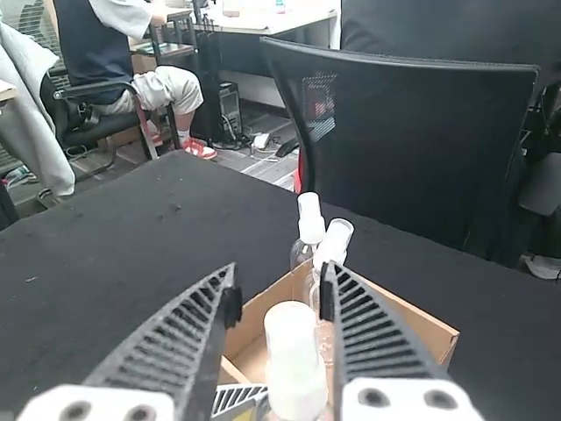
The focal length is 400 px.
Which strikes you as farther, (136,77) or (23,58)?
(136,77)

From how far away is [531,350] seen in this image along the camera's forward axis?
1.184ft

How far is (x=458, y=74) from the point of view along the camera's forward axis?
1.612ft

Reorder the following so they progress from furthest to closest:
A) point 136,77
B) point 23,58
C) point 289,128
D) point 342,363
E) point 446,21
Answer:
point 289,128
point 136,77
point 23,58
point 446,21
point 342,363

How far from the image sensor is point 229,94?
2.313 m

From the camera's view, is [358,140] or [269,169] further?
[269,169]

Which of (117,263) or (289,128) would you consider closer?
(117,263)

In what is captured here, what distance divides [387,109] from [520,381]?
379 mm

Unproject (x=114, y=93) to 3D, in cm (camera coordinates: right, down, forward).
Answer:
(-71.8, -50.3, 177.5)

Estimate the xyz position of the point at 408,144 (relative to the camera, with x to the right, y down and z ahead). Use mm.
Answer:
(199, -93, 597)

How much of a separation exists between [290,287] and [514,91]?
36.0 cm

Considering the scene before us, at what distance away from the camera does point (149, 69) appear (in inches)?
81.71

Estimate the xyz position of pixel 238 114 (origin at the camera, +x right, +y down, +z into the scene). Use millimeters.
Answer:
(-222, -554, 2394)

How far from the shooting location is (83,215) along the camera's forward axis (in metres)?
0.582

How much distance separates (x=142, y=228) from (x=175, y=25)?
183.9 centimetres

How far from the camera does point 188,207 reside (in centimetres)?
57.6

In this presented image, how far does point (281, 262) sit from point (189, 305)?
369mm

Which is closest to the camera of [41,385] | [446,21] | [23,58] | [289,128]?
[41,385]

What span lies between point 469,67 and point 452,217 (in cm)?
25.2

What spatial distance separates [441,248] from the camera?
477 mm

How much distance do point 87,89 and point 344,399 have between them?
1.825 meters

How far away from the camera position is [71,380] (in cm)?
36.2

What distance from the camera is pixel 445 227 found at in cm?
65.8
